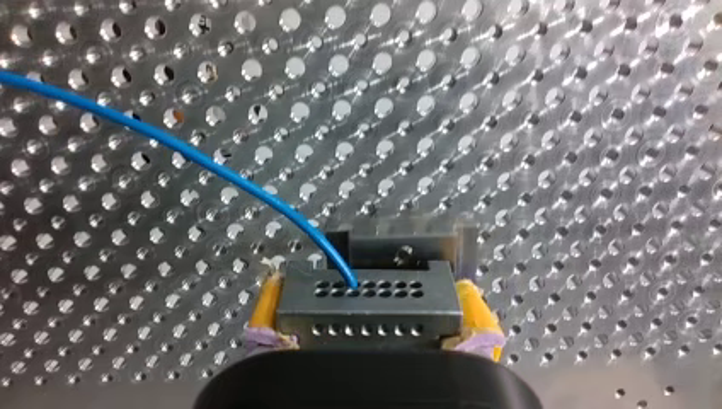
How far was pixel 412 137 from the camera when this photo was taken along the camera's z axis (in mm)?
250

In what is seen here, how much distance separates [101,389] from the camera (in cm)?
31.0

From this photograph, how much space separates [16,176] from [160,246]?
0.076 metres

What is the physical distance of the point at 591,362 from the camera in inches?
12.02

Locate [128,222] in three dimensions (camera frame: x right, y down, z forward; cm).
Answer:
(-12.2, 0.2, 26.7)

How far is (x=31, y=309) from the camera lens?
0.289m

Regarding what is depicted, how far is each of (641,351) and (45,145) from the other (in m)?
0.342

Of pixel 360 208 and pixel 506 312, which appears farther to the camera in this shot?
pixel 506 312

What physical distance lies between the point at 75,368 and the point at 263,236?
5.71 inches

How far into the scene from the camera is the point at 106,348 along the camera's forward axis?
0.298m

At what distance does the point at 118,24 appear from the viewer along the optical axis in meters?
0.229

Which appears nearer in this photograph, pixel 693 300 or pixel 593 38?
pixel 593 38

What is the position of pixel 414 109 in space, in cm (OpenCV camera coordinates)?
(2.5, -5.2, 24.4)

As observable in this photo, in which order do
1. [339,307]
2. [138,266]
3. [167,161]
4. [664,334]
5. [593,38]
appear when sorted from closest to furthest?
[339,307] → [593,38] → [167,161] → [138,266] → [664,334]

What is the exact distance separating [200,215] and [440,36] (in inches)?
5.81

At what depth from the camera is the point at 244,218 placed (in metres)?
0.267

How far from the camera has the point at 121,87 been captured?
0.786 ft

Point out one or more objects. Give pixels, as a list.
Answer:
- thin blue cable [212, 169]
